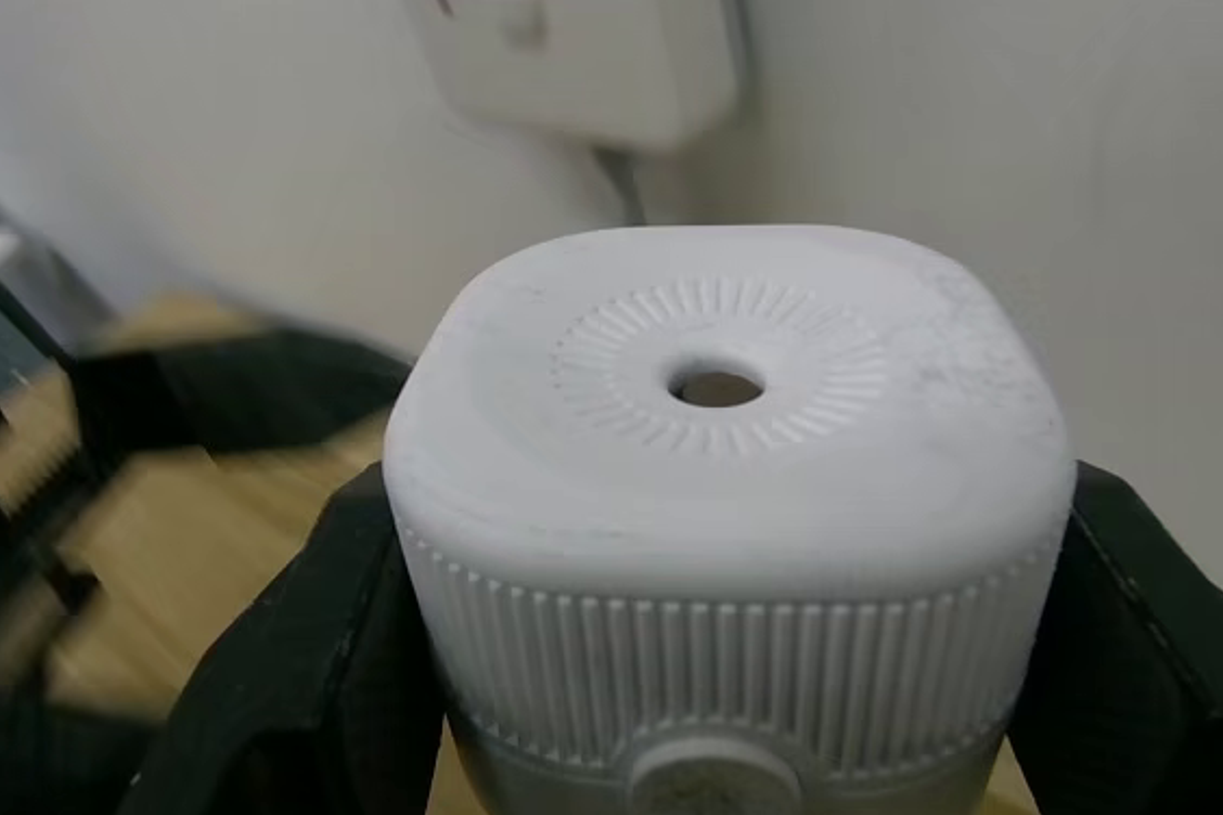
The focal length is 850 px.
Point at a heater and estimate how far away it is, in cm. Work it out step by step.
Location: (734, 436)
Opposite edges: (404, 559), (1057, 559)
Span in the image = 1057 - 404 = 653 px
Physical span ≈ 5.0 cm
Depth = focal length * physical span / span in the image = 850 * 5.0 / 653 = 6.5 cm
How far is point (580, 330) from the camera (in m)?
0.082
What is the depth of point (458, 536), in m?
0.061
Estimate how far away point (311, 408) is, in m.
0.150
